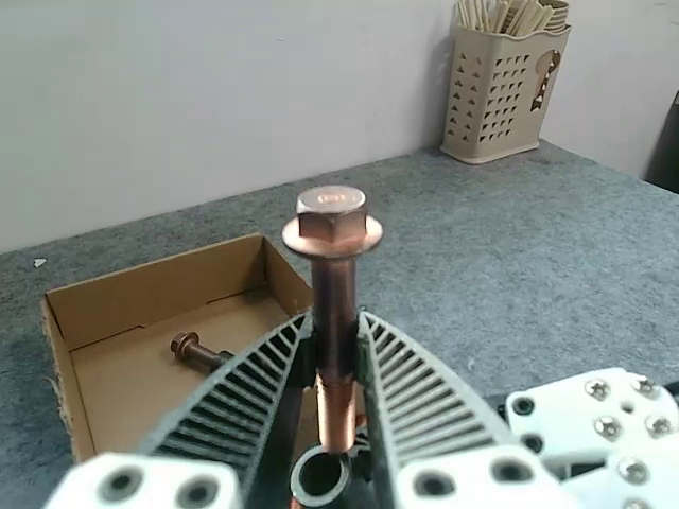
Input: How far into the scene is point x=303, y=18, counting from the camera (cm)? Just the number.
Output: 47.5
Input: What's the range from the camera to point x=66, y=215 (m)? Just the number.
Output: 0.437
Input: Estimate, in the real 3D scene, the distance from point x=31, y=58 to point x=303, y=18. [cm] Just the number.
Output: 24.4
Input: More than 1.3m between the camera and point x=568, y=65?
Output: No
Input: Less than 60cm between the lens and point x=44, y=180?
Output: Yes
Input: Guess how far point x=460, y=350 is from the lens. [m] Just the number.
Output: 0.355
